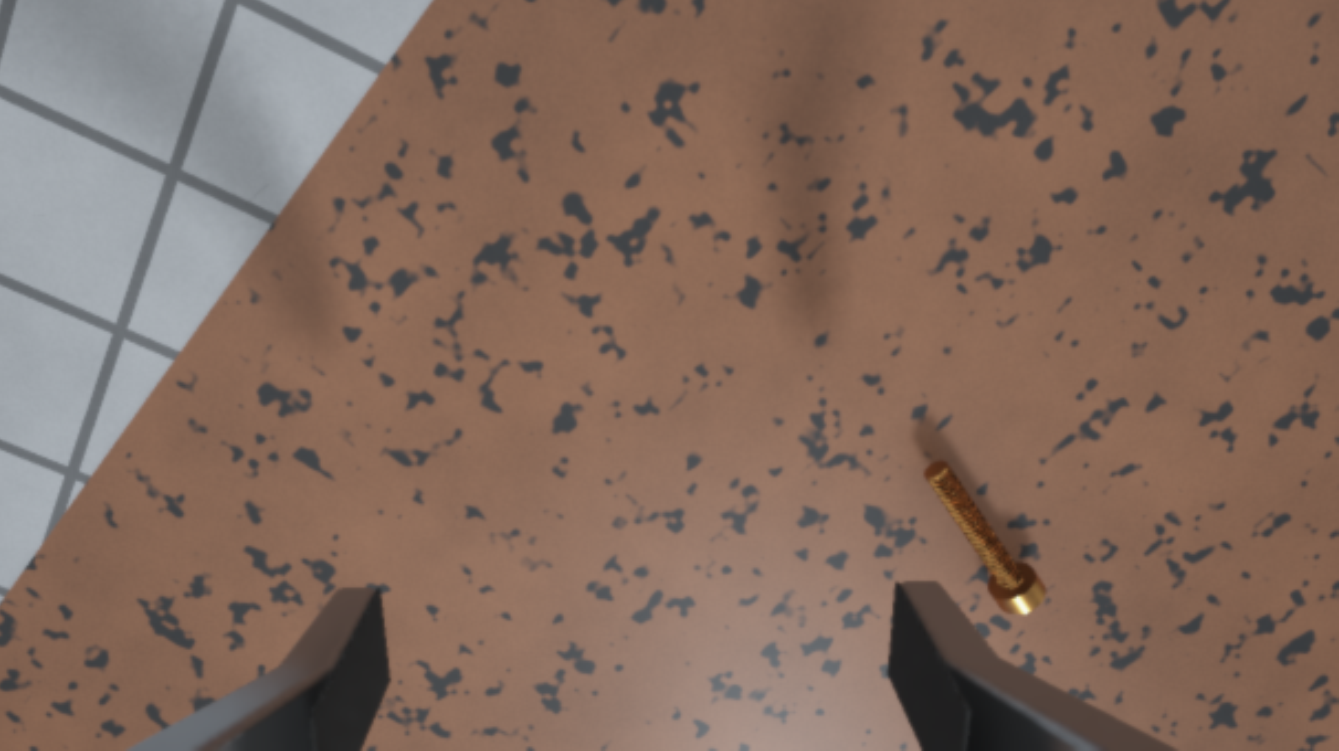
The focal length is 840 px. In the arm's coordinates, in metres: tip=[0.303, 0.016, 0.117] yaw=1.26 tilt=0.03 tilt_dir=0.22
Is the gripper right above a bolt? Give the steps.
Bolt: at (982, 537)
Spot straight below the gripper: (633, 519)
Error right in the picture: about 0.077 m
Error up in the picture: about -0.001 m
Picture right, in the arm's axes = (cos(yaw), sin(yaw)) = (cos(1.26), sin(1.26)) = (0.306, 0.952)
Picture up, in the arm's axes = (-sin(yaw), cos(yaw)) = (-0.952, 0.306)
Move = error right * picture right + error up * picture up = 0.077 * (0.306, 0.952) + (-0.001) * (-0.952, 0.306) = (0.025, 0.073) m
Target = tip + move = (0.303, 0.016) + (0.025, 0.073) = (0.328, 0.089) m
Length of the move = sqrt(0.025^2 + 0.073^2) = 0.077 m
Lined up (within 0.02 m)? 0.077 >= 0.02, so no
